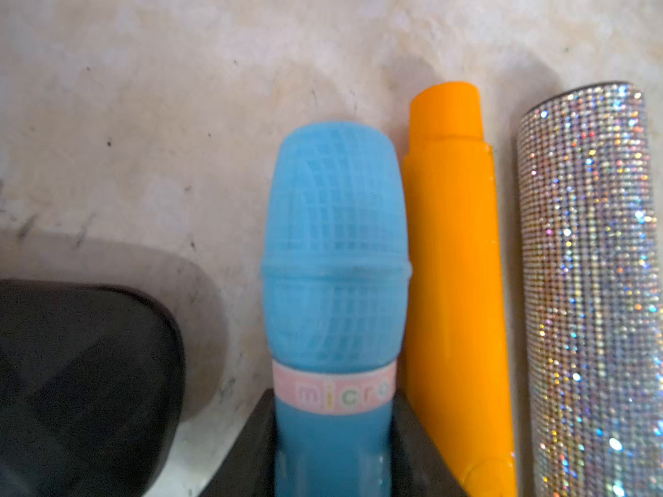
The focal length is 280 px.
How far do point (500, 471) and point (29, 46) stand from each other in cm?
20.0

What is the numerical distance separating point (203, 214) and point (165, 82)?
0.046 meters

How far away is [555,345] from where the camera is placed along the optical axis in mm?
105

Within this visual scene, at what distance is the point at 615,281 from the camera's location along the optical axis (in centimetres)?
9.5

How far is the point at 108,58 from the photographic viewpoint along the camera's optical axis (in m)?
0.096

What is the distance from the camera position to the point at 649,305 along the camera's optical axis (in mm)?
94

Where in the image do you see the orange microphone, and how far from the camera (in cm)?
[454, 280], 9.0 cm

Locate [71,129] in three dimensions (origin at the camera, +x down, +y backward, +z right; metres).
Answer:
(-0.038, -0.094, -0.088)

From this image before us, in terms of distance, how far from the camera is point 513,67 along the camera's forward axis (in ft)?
0.419

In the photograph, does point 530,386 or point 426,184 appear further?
point 530,386

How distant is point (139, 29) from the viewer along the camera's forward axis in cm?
9.8

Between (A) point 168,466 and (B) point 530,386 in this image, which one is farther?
(B) point 530,386

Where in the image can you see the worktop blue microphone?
[334, 258]

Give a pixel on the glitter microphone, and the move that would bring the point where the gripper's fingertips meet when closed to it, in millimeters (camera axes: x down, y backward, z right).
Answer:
(592, 280), offset (-39, -2, 91)

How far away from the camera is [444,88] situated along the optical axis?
0.095 meters

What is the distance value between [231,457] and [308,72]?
0.392 feet

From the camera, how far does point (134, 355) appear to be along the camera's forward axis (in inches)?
2.90

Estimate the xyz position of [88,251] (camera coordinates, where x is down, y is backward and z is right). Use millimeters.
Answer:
(1, -94, -82)

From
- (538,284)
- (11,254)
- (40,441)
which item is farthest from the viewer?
(538,284)

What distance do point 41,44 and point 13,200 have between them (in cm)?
5.0
